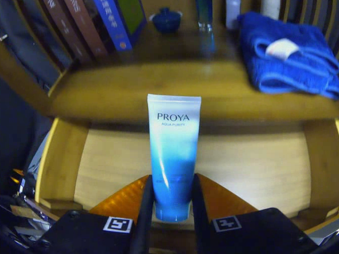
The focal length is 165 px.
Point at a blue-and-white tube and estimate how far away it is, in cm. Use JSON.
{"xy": [173, 150], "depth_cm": 12.7}
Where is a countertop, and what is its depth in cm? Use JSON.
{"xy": [150, 86], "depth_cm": 24.3}
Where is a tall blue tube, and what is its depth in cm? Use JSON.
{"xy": [203, 5], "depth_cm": 25.7}
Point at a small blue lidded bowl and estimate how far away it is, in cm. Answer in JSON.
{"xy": [166, 20], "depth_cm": 29.4}
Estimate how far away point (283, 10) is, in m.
0.27
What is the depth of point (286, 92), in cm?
19.4
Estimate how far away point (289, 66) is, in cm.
16.5
